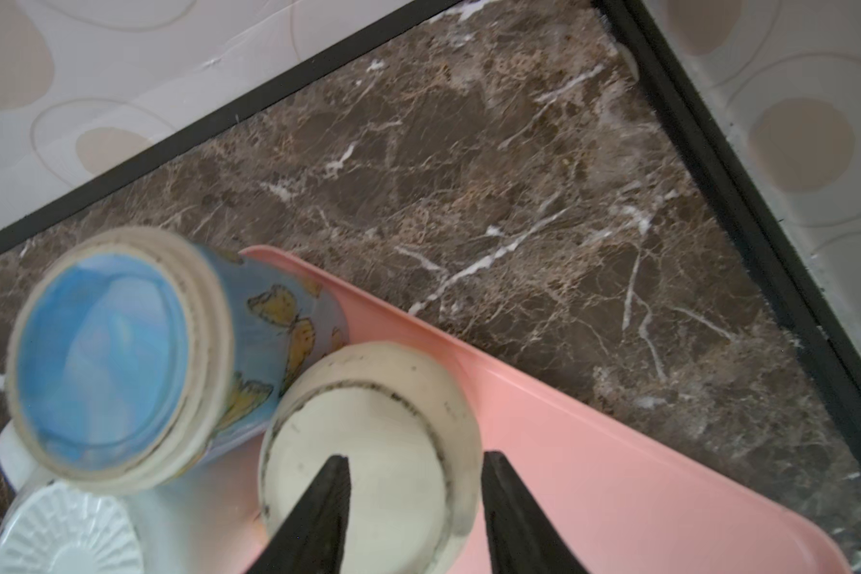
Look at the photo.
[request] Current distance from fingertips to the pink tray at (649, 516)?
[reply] Approximately 166 mm.
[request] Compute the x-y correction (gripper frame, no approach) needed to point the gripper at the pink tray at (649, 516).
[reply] 129 mm right, then 97 mm down.
